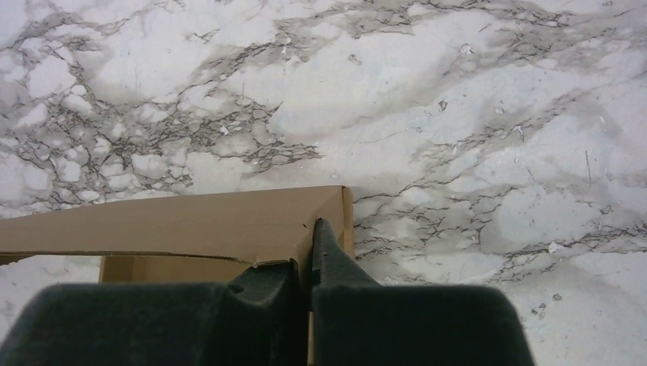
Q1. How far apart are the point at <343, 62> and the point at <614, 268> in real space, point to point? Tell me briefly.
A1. Somewhere around 253 millimeters.

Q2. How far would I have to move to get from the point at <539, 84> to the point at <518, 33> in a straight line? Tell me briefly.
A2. Approximately 41 millimeters.

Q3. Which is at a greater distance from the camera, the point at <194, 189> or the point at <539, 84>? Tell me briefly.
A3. That's the point at <194, 189>.

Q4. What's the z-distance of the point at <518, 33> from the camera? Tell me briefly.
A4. The point at <518, 33> sits about 244 millimeters away.

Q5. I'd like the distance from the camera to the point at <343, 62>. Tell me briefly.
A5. I'd say 271 millimeters.

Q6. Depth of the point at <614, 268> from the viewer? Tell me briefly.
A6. Close to 235 millimeters.

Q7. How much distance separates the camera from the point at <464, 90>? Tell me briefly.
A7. Its depth is about 253 millimeters.

